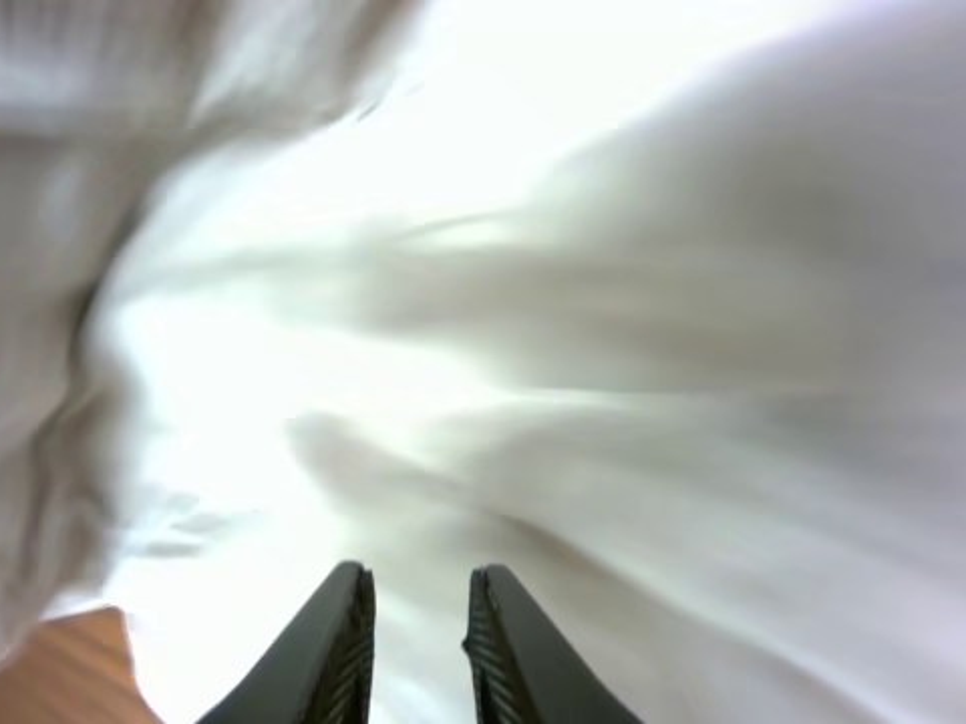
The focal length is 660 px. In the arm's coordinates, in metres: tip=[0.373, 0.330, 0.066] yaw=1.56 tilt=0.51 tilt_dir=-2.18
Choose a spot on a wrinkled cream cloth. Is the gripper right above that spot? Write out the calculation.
Wrinkled cream cloth: pixel (600, 322)
Going straight down, the gripper lands at: (555, 450)
Gap right in the image: about 0.011 m
Gap up in the image: about 0.033 m
Image right, in the arm's axes = (cos(yaw), sin(yaw)) = (cos(1.56), sin(1.56)) = (0.011, 1.000)
Image up, in the arm's axes = (-sin(yaw), cos(yaw)) = (-1.000, 0.011)
Move = gap right * image right + gap up * image up = 0.011 * (0.011, 1.000) + 0.033 * (-1.000, 0.011) = (-0.033, 0.011) m
Goal = tip + move = (0.373, 0.330) + (-0.033, 0.011) = (0.340, 0.341) m
Length of the move = sqrt((-0.033)^2 + 0.011^2) = 0.035 m
Lined up (within 0.02 m)? 0.035 >= 0.02, so no
